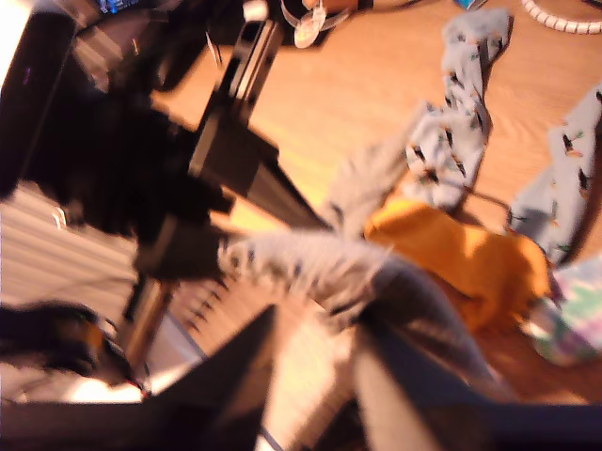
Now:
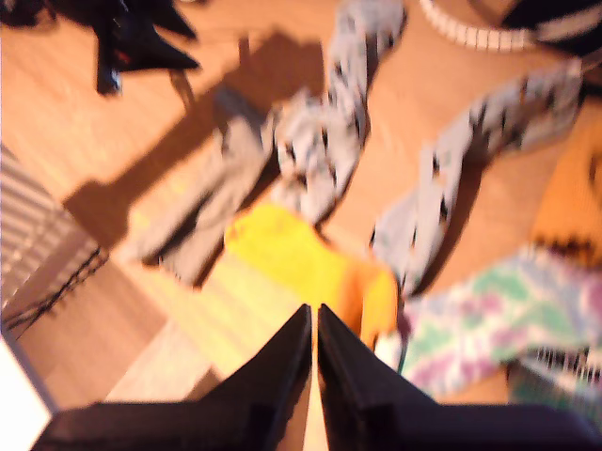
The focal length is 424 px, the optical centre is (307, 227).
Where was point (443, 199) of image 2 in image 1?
[581, 173]
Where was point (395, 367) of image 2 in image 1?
[553, 330]
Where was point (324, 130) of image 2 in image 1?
[447, 129]
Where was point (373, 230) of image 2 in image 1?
[510, 211]
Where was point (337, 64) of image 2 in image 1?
[452, 73]
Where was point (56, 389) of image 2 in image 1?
hidden
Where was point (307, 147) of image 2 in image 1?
[433, 146]
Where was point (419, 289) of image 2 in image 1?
[568, 256]
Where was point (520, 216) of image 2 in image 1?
out of view
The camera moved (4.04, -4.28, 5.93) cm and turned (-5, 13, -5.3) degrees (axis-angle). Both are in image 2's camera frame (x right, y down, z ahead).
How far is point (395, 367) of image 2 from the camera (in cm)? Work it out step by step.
In image 1: (553, 330)
Lens distortion: small
Without the rotation = (553, 330) rotated by (5, -13, 5.3) degrees = (427, 299)
Parallax in y = 299 − 367 = -68 px
Pixels from centre = 299 − 227 = 72 px
Depth = (focal length × move down − pixels from centre × move ahead) ÷ parallax = (424 × (-4.28) − 72 × 5.93) ÷ (-68) = (-1814.72 − 426.96) ÷ (-68) = -2241.68 ÷ (-68) = 33.0 cm
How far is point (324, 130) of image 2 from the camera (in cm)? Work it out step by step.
In image 1: (447, 129)
Lens distortion: small
Without the rotation = (447, 129) rotated by (5, -13, 5.3) degrees = (358, 104)
Parallax in x = 358 − 324 = 34 px
Pixels from centre = 358 − 307 = 51 px
Depth = (focal length × move right − pixels from centre × move ahead) ÷ parallax = (424 × 4.04 − 51 × 5.93) ÷ 34 = (1712.96 − 302.43) ÷ 34 = 1410.53 ÷ 34 = 41.5 cm
